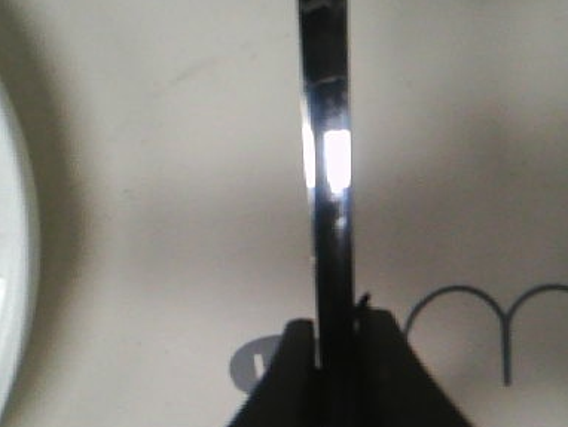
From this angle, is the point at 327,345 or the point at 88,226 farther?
the point at 88,226

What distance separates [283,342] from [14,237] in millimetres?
107

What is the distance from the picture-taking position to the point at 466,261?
0.172m

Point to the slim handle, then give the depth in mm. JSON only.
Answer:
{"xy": [323, 130], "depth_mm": 90}

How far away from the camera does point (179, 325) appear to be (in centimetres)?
18.7

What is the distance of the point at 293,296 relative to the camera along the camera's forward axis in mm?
181

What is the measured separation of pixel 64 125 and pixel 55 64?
0.050 ft

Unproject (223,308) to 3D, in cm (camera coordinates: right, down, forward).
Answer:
(-1.5, 2.3, 18.4)

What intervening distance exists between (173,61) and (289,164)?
3.8cm

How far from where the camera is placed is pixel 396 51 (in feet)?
0.556

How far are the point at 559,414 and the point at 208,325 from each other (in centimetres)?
8.6

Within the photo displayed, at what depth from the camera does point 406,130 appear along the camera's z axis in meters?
0.171

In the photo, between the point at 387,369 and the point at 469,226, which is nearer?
the point at 387,369

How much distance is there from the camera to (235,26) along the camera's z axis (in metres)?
0.176

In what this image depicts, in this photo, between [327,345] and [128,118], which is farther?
[128,118]

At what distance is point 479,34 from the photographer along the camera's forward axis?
166mm

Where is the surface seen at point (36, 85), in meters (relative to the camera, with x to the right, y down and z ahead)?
(-0.062, -0.032, 0.187)

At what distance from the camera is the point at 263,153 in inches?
7.01
